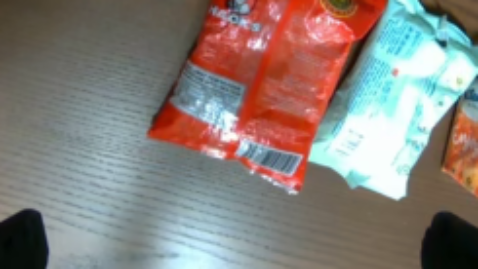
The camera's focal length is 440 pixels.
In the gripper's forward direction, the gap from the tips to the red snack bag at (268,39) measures 17.8 centimeters.
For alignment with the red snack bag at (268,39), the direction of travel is right.
